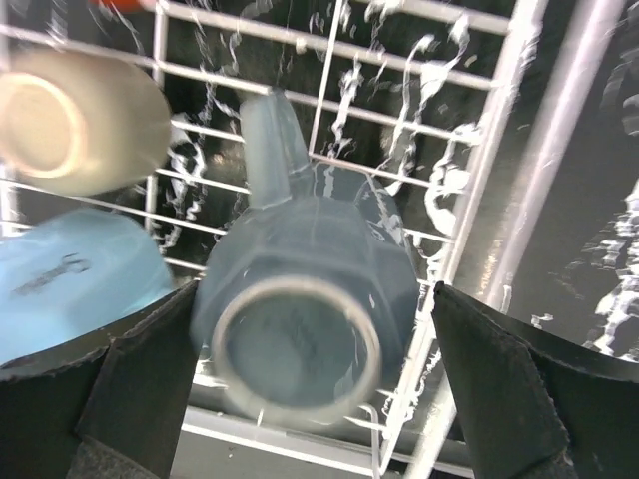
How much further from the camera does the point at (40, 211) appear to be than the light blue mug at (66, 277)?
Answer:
Depth difference is 12cm.
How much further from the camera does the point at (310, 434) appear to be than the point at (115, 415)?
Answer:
Depth difference is 19cm.
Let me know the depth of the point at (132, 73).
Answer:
It's about 18cm away.
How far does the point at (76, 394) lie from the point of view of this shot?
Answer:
The depth is 7cm.
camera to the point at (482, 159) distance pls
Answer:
24cm or so.
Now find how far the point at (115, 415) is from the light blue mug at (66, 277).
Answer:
Looks like 9cm.
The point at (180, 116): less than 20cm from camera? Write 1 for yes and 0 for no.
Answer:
0
